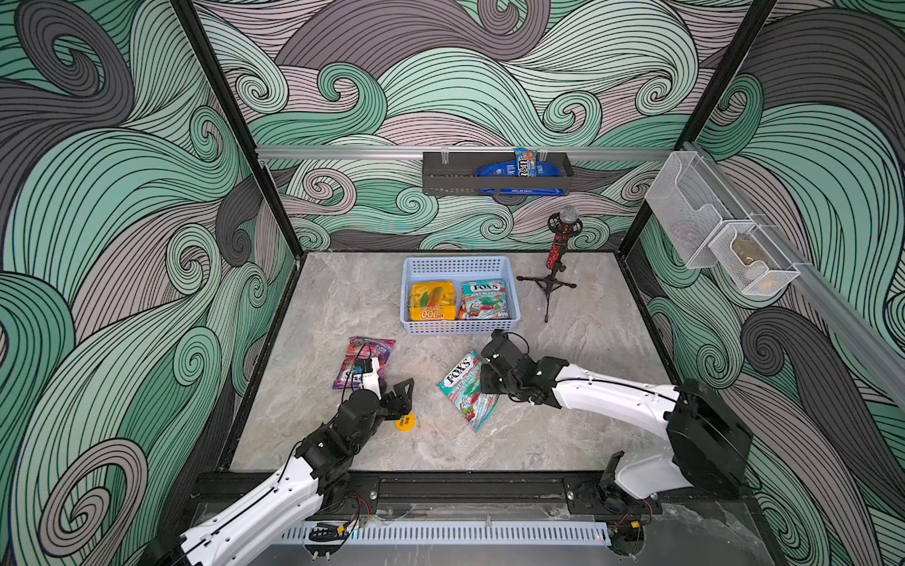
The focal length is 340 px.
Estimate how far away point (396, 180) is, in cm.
107.6
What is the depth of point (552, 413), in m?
0.869
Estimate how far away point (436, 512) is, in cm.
73.3
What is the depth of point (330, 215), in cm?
116.2
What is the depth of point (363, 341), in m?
0.974
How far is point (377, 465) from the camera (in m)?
0.794
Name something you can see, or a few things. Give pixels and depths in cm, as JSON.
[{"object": "blue package on shelf", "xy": [544, 169], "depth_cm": 94.5}, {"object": "red microphone on tripod", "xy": [567, 223], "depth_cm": 96.0}, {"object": "small snack packet on shelf", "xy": [526, 158], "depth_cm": 92.5}, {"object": "white slotted cable duct", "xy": [590, 533], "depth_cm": 70.5}, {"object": "small clear bin with contents", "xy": [757, 266], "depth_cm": 64.7}]
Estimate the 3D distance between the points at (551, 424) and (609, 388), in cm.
38.0
